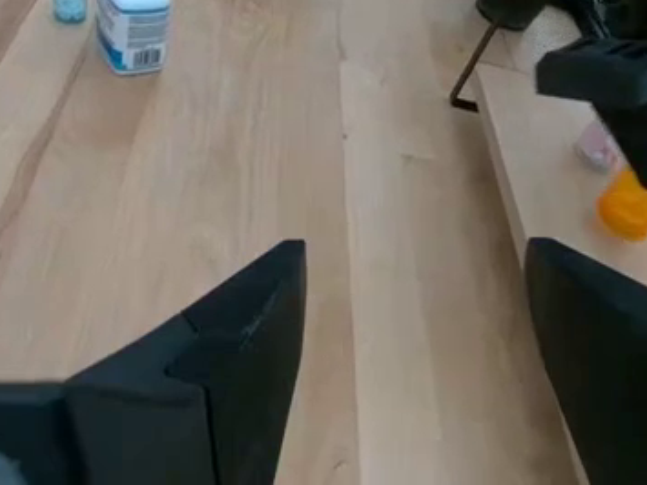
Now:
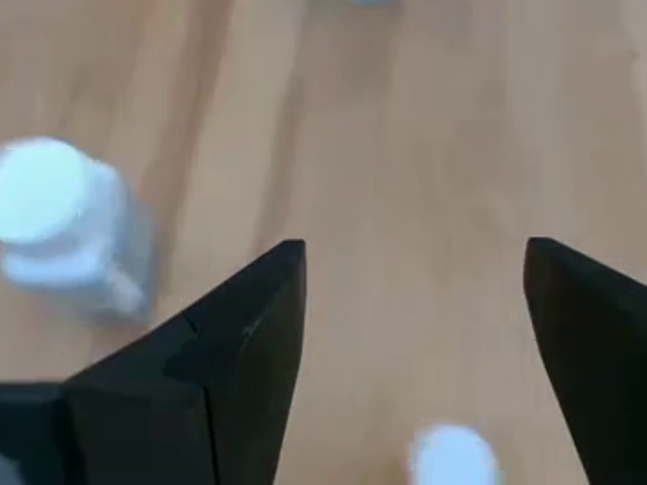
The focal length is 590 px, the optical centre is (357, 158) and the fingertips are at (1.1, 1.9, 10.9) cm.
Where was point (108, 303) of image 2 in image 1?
out of view
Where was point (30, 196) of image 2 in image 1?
out of view
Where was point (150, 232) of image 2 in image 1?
out of view
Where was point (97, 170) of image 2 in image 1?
out of view
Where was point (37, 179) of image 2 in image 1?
out of view
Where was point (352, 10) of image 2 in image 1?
[112, 77]
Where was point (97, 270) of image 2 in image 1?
out of view
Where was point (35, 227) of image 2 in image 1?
out of view
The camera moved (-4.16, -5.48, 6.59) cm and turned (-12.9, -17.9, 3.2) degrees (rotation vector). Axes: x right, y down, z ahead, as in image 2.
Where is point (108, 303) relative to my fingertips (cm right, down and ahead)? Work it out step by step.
Same point in image 1: out of view, so can't triangulate
Estimated depth ~ 23.3 cm
Right of the camera = (x - centre x) * depth / focal length = (108 - 357) * 23.3 / 590 = -9.8 cm
Down from the camera = (y - centre y) * depth / focal length = (303 - 158) * 23.3 / 590 = 5.7 cm
Offset = (right, down, depth) - fingertips = (-9.8, 5.7, 23.3) - (1.1, 1.9, 10.9) = (-10.9, 3.8, 12.4) cm
Is that point where the fingertips would close? no
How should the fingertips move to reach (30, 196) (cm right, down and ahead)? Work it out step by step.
Same point in image 1: out of view, so can't triangulate
Estimated depth ~ 19.4 cm
Right of the camera ~ -10.9 cm
Down from the camera ~ 1.2 cm
Offset = (right, down, depth) - fingertips = (-10.9, 1.2, 19.4) - (1.1, 1.9, 10.9) = (-12.0, -0.7, 8.5) cm
Is that point where the fingertips would close? no
